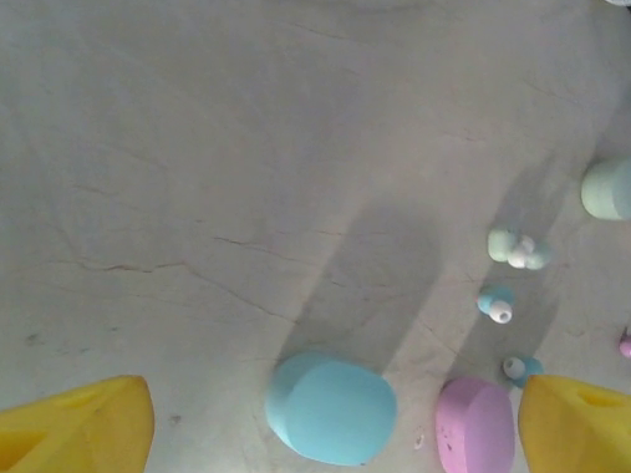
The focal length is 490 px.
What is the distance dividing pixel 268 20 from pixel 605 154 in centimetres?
27.6

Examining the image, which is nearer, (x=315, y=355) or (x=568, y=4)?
(x=315, y=355)

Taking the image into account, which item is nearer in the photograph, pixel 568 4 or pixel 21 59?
pixel 21 59

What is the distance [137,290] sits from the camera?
0.599 ft

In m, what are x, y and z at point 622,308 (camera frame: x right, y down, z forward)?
(0.240, 0.056, 0.374)

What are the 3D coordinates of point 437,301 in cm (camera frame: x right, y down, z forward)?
(6.6, 3.5, 26.5)

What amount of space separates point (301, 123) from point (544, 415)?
161 millimetres

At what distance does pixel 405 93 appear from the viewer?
9.61 inches

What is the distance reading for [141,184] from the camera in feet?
0.593

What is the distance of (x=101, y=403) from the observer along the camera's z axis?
0.079 m

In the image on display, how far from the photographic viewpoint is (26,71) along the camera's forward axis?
0.159 m

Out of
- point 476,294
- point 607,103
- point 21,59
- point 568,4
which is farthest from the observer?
point 607,103

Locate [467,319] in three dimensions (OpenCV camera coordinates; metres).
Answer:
(0.087, 0.047, 0.279)

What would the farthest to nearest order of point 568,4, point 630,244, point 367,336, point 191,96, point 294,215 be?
point 630,244 > point 568,4 > point 367,336 > point 294,215 > point 191,96

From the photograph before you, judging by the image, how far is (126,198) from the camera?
0.585 feet

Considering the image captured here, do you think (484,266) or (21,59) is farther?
(484,266)

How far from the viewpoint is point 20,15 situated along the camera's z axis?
0.516 feet

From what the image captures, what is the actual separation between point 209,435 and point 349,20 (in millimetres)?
192

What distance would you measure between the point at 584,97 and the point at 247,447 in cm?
31.0

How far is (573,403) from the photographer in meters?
0.074

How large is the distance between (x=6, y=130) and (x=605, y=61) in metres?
0.373

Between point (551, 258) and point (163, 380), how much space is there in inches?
10.00

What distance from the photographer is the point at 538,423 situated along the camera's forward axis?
0.275ft
